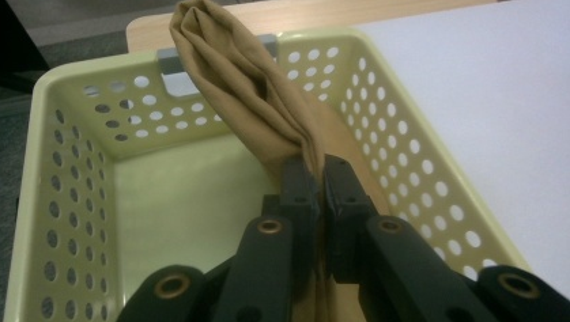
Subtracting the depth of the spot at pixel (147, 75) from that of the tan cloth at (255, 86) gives -2.7 inches.
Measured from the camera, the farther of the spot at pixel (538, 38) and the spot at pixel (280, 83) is the spot at pixel (538, 38).
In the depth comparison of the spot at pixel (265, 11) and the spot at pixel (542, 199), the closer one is the spot at pixel (542, 199).
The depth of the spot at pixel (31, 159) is 5.5 inches.
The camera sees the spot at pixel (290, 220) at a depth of 3.1 inches.
